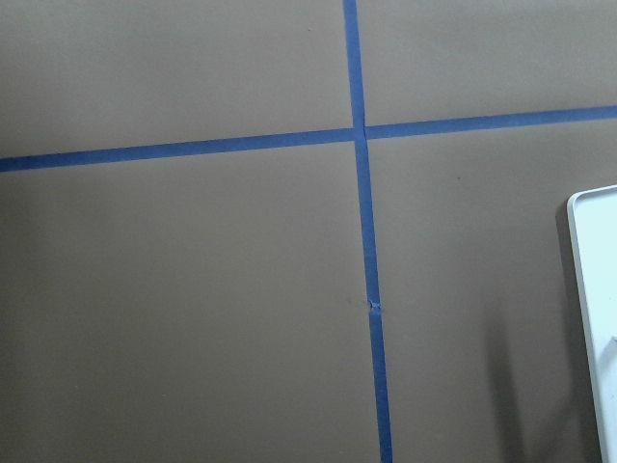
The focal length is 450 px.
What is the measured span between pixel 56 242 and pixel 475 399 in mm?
341

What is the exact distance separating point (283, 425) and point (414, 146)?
0.236m

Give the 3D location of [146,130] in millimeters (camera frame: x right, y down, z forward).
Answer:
(-119, -76, 328)

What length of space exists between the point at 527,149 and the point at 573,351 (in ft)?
0.533

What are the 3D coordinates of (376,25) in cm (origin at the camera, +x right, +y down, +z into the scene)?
(5.0, -15.3, 32.9)

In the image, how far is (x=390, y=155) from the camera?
0.337m

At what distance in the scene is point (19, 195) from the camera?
0.327m

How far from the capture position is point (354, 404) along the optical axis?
34.8 centimetres

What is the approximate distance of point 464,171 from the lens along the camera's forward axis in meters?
0.339

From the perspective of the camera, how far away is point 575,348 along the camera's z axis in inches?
13.87

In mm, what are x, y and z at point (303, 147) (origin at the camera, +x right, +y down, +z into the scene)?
(-4, -65, 333)

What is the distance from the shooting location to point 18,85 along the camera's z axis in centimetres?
32.2

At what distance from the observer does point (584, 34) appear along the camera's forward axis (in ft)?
1.100

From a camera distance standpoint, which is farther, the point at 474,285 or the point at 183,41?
the point at 474,285

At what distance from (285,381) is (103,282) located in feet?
0.511

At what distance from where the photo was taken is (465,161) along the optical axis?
33.9 centimetres

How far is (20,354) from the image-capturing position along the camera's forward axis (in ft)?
1.097

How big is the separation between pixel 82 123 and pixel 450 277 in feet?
0.974

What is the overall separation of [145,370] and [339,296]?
6.20 inches
